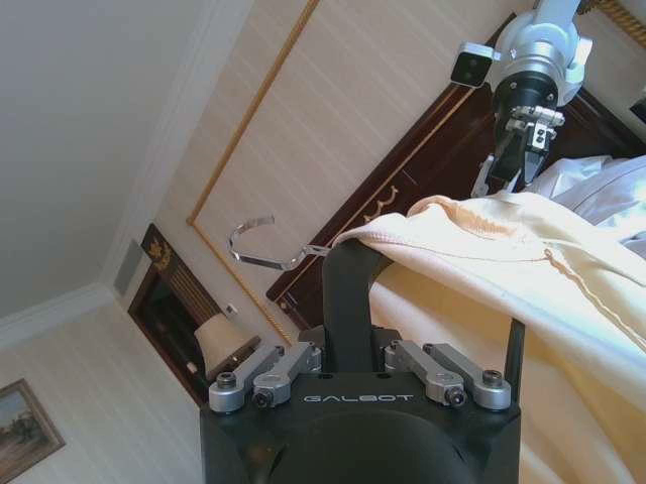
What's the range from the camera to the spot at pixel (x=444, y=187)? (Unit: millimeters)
1776 mm
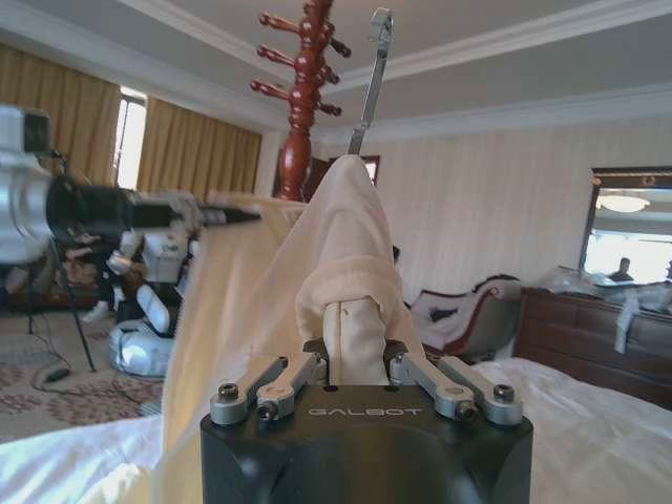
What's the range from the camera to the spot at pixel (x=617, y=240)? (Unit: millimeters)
3074 mm
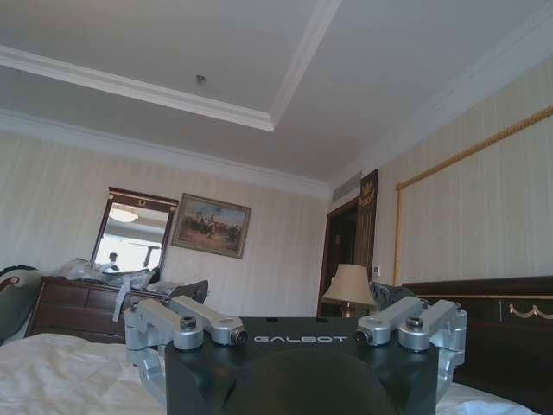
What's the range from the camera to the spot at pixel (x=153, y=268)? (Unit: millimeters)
3487 mm
